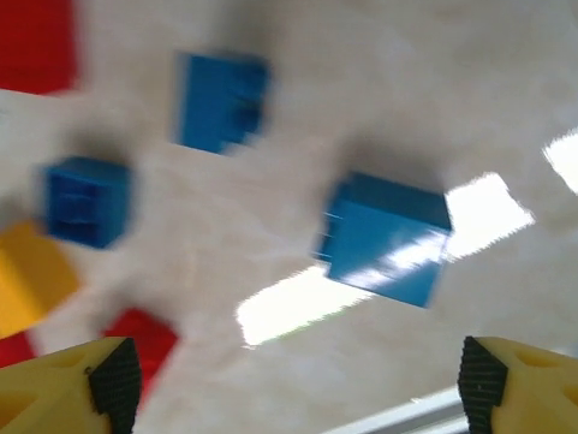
Please say distance from gripper finger tip until the blue brick at (x=85, y=189). (Unit: cm) Roughly is fine.
13 cm

does the yellow-orange block at (x=11, y=278) fall within 20 cm of gripper tips
Answer yes or no.
yes

